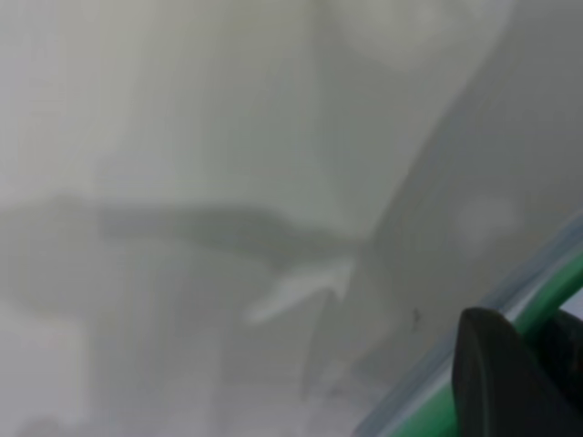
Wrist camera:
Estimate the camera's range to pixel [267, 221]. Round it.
Pixel [267, 221] sits about 18 cm away.

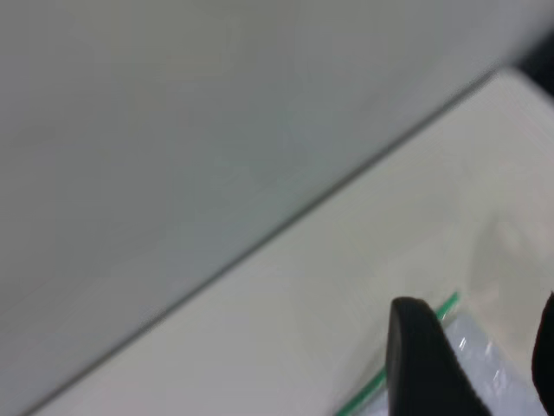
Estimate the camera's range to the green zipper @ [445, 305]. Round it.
The green zipper @ [445, 305] sits about 66 cm away.

